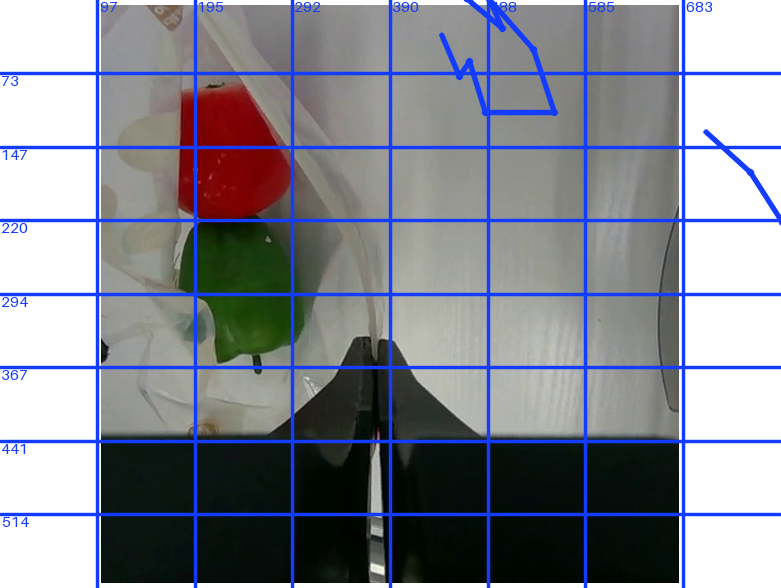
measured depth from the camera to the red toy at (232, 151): 10 inches.
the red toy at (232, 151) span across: 2 inches.
